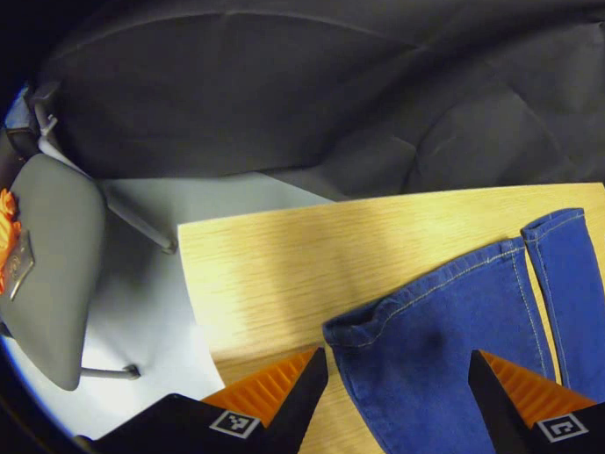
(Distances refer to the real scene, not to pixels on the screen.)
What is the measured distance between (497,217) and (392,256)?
0.144 metres

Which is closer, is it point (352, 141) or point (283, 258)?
point (283, 258)

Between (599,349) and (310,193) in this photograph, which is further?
(310,193)

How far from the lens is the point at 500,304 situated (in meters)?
0.200

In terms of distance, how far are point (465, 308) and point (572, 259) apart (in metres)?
0.233

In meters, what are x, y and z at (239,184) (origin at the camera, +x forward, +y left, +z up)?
(1.147, 0.271, 0.194)

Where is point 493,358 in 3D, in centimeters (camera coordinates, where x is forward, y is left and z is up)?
(10.0, -8.9, -7.6)

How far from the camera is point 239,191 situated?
1.137 meters

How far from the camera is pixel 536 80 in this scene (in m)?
0.434

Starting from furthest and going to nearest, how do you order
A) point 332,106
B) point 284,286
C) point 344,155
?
point 344,155 → point 332,106 → point 284,286

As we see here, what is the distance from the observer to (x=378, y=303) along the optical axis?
185 millimetres

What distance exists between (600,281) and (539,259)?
0.702 ft

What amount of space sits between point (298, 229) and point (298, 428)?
0.471 ft

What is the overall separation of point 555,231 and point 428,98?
572 mm

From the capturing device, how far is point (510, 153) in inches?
24.58

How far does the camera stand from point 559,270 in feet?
0.762

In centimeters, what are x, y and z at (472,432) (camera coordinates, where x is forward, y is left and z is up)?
(14.2, -12.0, -19.9)

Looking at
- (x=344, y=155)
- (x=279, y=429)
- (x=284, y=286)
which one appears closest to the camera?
(x=279, y=429)

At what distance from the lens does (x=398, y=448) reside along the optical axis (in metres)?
0.136

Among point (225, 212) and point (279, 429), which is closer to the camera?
point (279, 429)

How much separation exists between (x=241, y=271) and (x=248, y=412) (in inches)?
4.39

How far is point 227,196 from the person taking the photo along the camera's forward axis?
3.685 feet

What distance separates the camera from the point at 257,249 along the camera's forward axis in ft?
0.628
